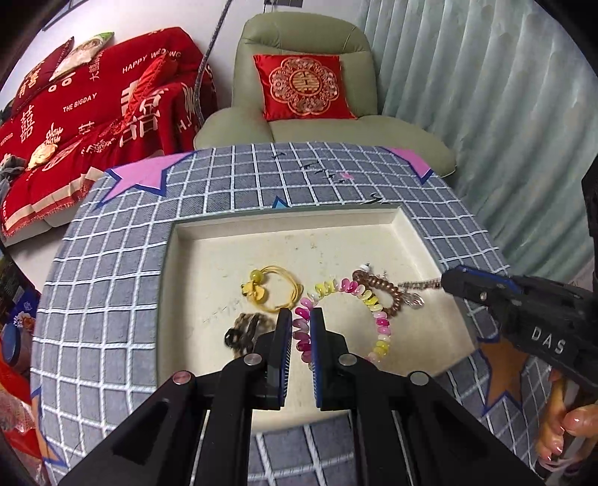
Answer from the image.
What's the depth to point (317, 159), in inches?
16.1 in
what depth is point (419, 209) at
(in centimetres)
35.7 cm
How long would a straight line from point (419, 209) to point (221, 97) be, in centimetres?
143.4 cm
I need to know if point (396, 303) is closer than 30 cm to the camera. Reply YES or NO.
YES
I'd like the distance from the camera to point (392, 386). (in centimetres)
6.4 cm
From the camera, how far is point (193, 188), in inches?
12.6 in
